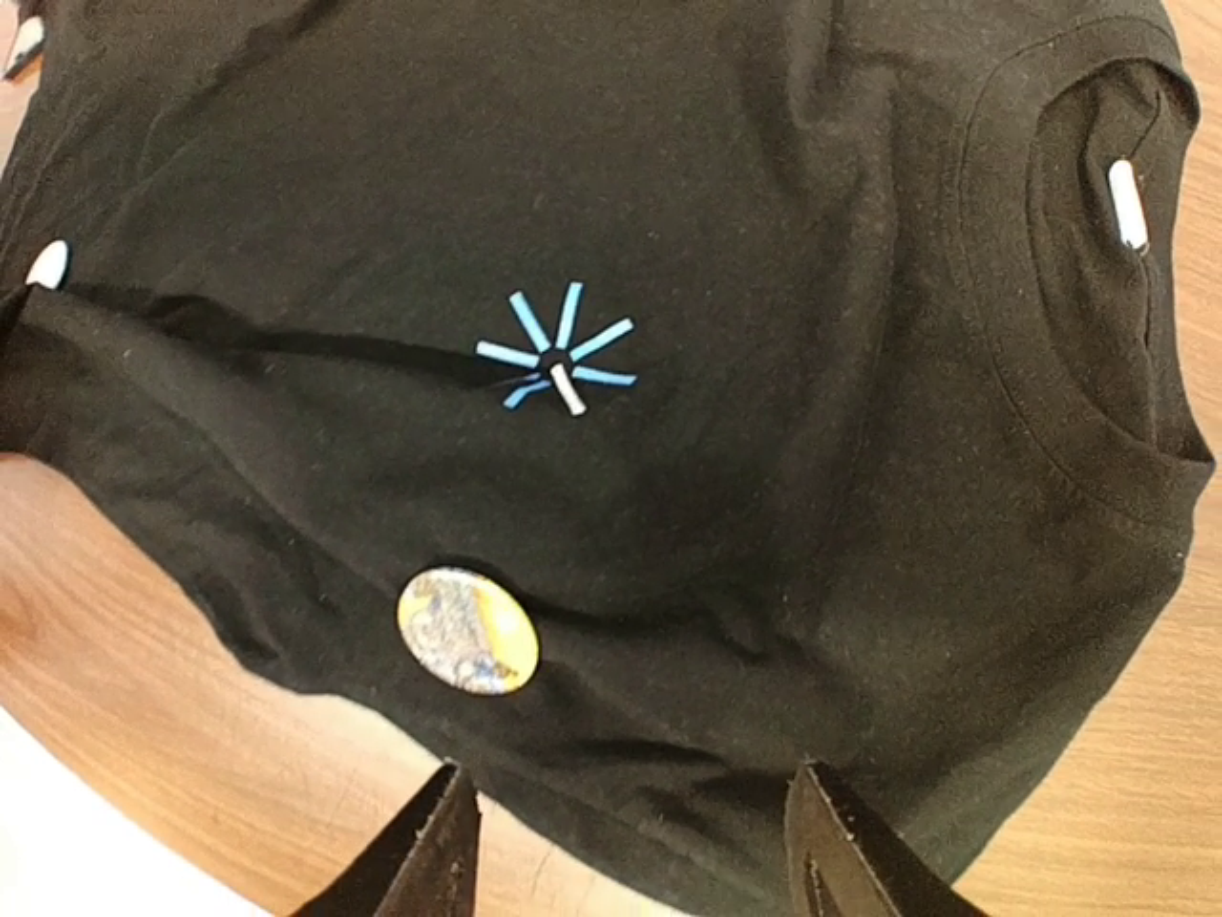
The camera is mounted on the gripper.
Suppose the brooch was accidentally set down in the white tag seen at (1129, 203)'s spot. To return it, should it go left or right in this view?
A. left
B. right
A
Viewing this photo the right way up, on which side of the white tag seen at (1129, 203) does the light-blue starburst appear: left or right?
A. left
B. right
A
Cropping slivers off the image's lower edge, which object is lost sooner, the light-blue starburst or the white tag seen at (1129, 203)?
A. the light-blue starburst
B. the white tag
A
